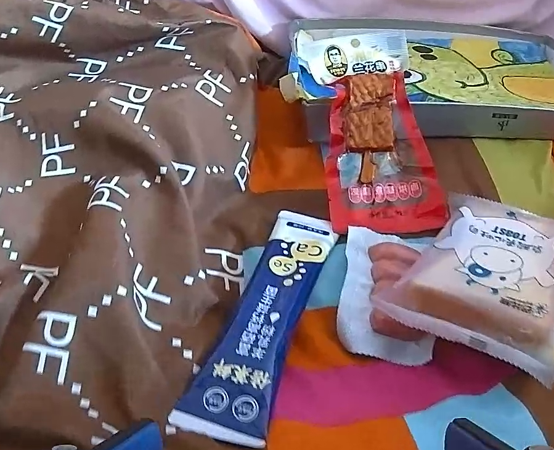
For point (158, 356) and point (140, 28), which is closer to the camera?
point (158, 356)

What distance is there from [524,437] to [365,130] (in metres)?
0.23

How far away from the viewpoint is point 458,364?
0.766 ft

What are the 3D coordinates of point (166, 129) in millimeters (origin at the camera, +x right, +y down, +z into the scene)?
(-76, -68, 310)

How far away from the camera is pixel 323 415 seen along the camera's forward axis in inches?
8.29

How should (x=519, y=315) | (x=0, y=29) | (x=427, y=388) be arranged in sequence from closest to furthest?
(x=519, y=315)
(x=427, y=388)
(x=0, y=29)

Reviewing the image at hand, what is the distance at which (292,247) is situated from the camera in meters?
0.28

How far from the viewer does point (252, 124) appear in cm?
36.0

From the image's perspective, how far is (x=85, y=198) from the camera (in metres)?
0.28

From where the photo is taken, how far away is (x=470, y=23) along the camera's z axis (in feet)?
1.75

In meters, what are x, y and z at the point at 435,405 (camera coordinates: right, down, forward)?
(0.082, 0.091, 0.213)

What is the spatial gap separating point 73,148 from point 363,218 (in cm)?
20.4

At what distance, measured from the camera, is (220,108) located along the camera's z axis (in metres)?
0.35

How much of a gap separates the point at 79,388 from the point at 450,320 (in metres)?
0.19

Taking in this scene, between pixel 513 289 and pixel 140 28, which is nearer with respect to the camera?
pixel 513 289

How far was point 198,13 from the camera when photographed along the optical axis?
422mm

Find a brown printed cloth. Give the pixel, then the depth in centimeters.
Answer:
[9, 184], 27.2 centimeters

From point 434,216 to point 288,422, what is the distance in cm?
17.0
